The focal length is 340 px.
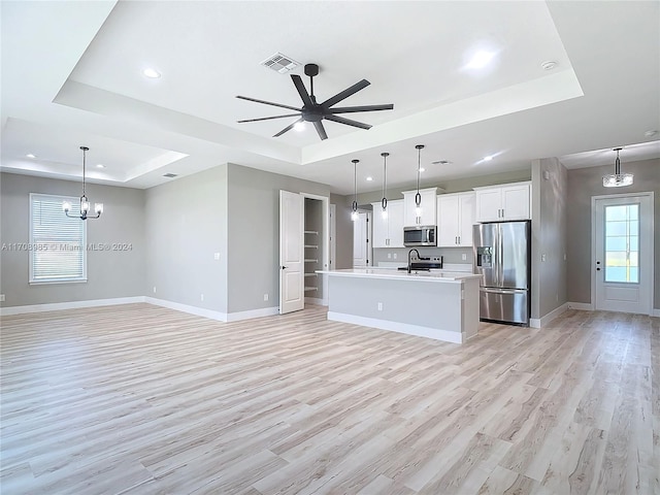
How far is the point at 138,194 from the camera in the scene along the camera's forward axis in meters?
8.39

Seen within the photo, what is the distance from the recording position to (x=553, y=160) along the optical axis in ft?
20.0

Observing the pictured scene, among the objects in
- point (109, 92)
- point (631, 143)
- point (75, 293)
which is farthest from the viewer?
point (75, 293)

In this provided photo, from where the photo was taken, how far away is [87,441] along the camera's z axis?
88.0 inches

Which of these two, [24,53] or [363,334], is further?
[363,334]

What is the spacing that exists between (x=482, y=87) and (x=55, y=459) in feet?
15.3

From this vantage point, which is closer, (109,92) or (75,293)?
(109,92)

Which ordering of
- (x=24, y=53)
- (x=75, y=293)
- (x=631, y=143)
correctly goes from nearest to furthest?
(x=24, y=53)
(x=631, y=143)
(x=75, y=293)

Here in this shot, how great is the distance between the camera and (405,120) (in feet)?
14.9

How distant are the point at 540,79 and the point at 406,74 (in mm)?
1357

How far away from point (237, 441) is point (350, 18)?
3.07 metres

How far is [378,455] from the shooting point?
2.09 m

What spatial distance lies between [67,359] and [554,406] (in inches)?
194

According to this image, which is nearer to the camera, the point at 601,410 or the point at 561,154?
the point at 601,410

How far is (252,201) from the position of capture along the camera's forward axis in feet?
20.6

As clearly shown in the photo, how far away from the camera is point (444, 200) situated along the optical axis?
7.15 metres

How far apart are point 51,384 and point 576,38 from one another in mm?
5199

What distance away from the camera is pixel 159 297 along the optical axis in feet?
25.8

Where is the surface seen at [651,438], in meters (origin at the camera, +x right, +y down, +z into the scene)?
(2.13, 1.27, 2.28)

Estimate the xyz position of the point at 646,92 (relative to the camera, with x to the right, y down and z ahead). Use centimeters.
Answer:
(292, -143, 318)

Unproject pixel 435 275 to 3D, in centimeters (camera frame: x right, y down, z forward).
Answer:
(146, 39, 474)

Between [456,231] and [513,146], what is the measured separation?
2.35m

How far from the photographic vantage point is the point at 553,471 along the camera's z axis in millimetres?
1936
